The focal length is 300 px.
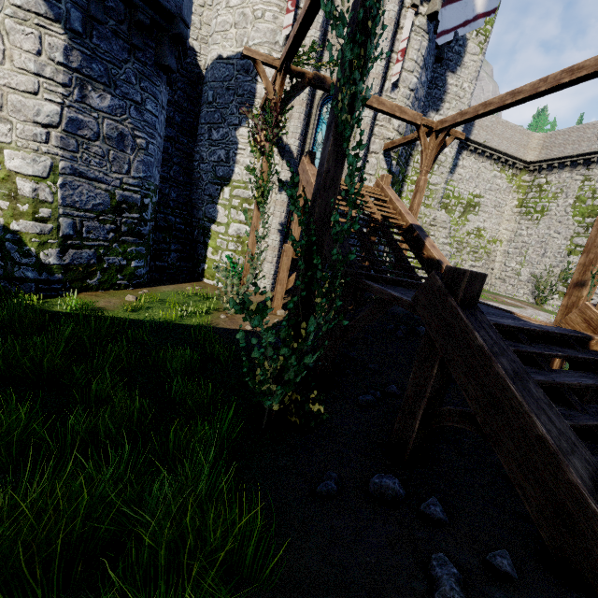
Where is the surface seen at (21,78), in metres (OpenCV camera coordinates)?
(-6.50, -5.17, 7.02)

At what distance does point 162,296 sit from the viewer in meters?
10.4

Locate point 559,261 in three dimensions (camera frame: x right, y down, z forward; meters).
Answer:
(22.98, -3.34, 26.41)

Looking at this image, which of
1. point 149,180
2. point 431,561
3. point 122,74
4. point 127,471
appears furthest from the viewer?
point 149,180

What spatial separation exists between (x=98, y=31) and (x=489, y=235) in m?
34.4

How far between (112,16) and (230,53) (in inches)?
216

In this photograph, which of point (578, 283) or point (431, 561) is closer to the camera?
point (431, 561)

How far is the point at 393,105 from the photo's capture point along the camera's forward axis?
9.94 m

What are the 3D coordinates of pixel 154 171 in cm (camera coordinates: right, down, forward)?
(-513, -453, 1062)

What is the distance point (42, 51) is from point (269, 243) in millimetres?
8490

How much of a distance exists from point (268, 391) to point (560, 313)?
20.5 ft

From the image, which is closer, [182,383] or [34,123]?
[182,383]

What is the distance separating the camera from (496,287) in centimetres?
3166

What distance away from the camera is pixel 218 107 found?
41.9 feet

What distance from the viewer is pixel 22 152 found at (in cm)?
738

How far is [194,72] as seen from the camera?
1398 cm

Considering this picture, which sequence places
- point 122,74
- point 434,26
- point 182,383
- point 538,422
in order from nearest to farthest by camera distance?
point 538,422 → point 182,383 → point 122,74 → point 434,26

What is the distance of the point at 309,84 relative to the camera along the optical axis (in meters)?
9.28

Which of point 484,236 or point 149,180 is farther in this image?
point 484,236

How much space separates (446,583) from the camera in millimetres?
1906

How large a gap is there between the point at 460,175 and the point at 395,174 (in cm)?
1799

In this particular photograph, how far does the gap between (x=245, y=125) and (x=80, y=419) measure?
12.3 meters

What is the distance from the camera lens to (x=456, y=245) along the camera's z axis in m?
30.0
